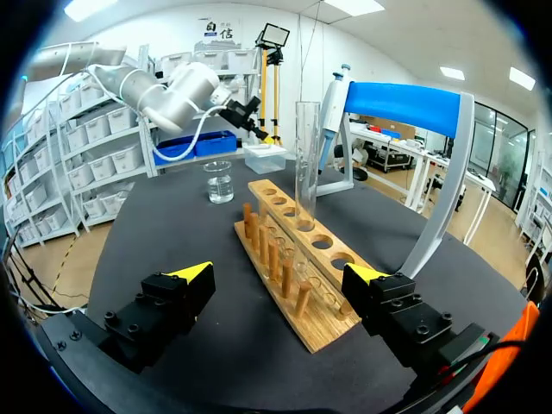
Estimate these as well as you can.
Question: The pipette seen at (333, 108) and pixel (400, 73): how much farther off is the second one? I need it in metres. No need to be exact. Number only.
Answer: 2.65

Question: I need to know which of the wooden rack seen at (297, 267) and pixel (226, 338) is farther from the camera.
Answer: wooden rack seen at (297, 267)

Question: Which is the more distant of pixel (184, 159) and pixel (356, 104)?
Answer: pixel (184, 159)

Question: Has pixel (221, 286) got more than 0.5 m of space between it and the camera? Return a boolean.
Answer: False

